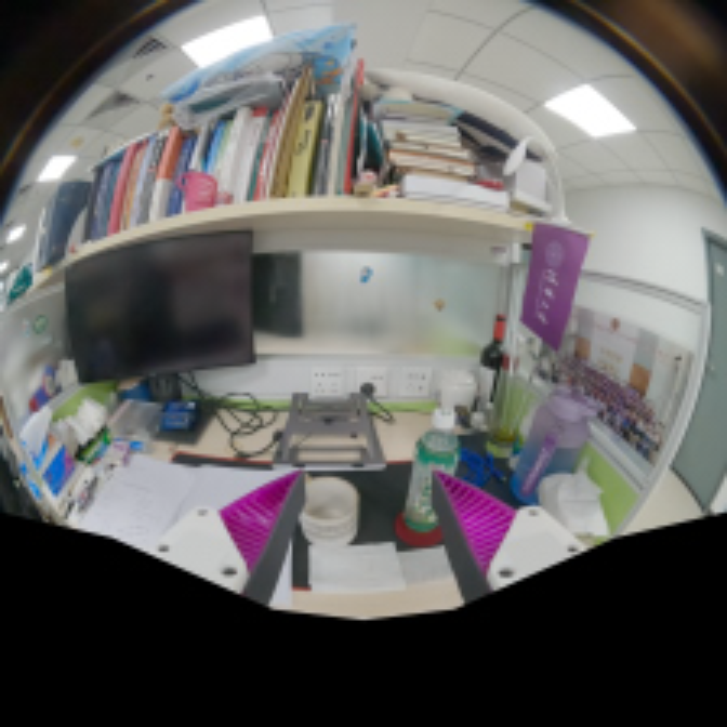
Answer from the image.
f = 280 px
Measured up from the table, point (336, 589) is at 0.0 cm.
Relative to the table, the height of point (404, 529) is 0.0 cm.
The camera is 38.8 cm above the table.
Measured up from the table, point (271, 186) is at 51.6 cm.
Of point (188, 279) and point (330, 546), point (188, 279) is higher.
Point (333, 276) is 34.5 cm above the table.
